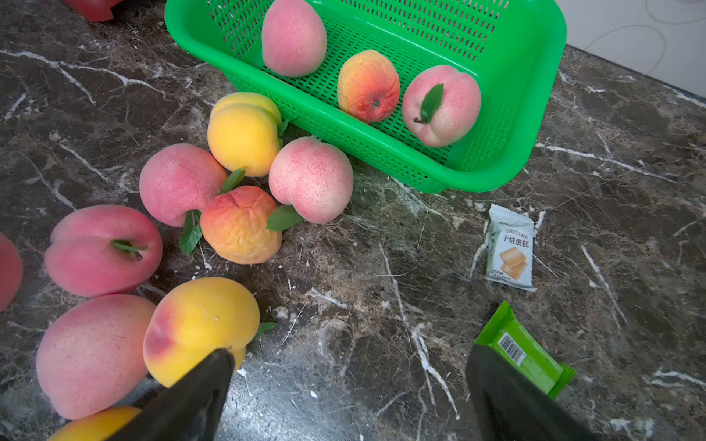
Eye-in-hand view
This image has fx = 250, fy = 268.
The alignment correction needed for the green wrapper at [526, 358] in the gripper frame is 168 millimetres right and 133 millimetres down.
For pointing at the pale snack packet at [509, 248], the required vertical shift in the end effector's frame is down.
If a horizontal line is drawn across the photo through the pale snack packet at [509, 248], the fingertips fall below it.
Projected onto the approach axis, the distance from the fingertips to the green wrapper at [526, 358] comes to 96 millimetres.
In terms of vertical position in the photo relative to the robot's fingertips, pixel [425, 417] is further down.
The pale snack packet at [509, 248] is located 249 millimetres from the end effector's fingertips.
